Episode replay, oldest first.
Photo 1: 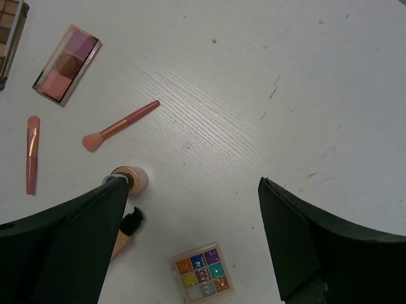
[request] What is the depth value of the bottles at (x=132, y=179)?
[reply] roughly 285 mm
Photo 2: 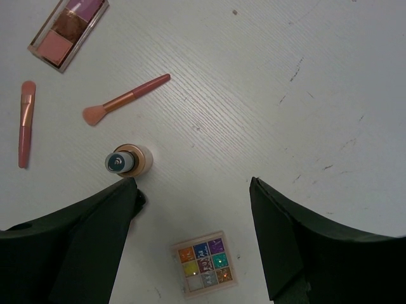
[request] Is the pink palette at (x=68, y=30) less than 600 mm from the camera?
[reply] yep
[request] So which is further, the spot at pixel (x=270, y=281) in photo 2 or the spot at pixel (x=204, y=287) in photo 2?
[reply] the spot at pixel (x=204, y=287) in photo 2
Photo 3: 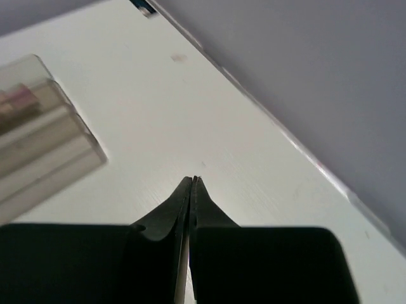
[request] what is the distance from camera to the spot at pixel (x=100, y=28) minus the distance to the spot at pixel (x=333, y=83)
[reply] roughly 197 mm
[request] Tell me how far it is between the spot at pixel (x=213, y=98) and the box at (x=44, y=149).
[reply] roughly 331 mm
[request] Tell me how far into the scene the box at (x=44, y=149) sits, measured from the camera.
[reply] roughly 434 mm
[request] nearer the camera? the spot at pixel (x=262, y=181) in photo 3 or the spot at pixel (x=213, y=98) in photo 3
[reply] the spot at pixel (x=262, y=181) in photo 3
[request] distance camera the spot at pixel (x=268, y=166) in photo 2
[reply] roughly 320 mm
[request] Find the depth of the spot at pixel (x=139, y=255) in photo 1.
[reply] roughly 334 mm
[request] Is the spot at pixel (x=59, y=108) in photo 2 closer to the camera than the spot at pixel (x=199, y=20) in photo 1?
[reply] yep
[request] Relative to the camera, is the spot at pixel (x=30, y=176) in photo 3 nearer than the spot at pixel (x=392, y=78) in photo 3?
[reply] nope
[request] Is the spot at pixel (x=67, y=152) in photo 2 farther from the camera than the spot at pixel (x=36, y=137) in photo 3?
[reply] nope
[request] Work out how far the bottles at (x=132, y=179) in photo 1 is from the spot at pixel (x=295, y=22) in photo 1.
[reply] roughly 318 mm
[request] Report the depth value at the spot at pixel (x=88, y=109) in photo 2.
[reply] roughly 306 mm
